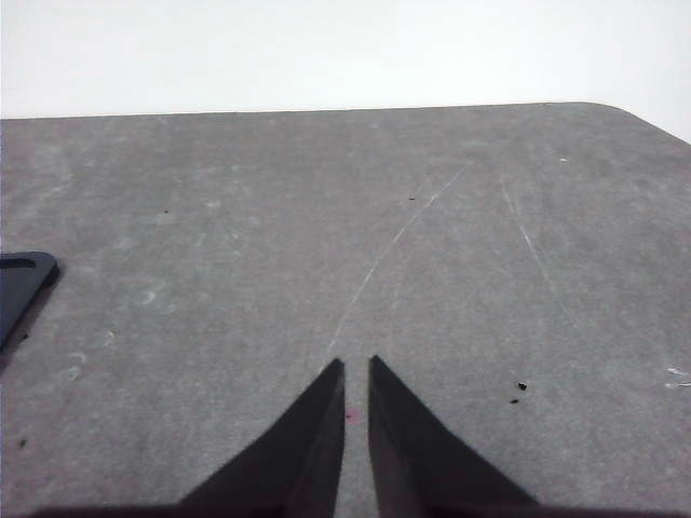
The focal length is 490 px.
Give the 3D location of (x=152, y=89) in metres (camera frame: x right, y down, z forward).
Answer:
(-0.266, -0.224, 0.647)

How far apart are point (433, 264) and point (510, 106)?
1.492 feet

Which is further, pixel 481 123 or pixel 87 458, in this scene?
pixel 481 123

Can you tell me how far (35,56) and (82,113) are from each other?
83mm

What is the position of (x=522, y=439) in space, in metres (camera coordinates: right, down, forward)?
(0.083, 0.090, 0.243)

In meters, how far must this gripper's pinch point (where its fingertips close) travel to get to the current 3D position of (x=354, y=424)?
0.137

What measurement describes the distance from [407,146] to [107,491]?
0.470m

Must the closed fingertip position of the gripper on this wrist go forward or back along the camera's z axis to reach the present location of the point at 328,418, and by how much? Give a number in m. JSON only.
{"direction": "back", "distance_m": 0.032}

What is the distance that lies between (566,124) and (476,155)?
0.188m

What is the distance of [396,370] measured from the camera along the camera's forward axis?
0.281 m

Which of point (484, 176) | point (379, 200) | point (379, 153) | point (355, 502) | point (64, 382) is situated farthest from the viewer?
point (379, 153)

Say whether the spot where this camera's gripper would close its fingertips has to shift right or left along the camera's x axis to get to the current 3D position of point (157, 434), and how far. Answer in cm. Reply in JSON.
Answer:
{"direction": "left", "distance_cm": 9.8}

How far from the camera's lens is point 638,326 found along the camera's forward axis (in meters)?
0.316

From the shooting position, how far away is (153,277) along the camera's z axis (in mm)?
352

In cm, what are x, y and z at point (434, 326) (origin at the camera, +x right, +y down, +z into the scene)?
(5.2, 4.4, 31.3)

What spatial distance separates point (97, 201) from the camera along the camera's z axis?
0.449m

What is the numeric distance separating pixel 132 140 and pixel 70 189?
0.437 ft

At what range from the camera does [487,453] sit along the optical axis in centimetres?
23.6

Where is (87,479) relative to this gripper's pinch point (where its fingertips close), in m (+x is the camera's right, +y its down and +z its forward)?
(-0.121, 0.071, 0.098)

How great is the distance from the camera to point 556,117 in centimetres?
68.8

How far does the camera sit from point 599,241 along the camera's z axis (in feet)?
1.331

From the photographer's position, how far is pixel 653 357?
0.292 meters

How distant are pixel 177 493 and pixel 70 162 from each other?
1.421ft

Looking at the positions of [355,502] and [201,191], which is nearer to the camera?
[355,502]

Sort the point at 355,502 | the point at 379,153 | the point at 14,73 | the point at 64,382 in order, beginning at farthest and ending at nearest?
the point at 14,73, the point at 379,153, the point at 64,382, the point at 355,502

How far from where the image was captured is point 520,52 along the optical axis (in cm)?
67.7
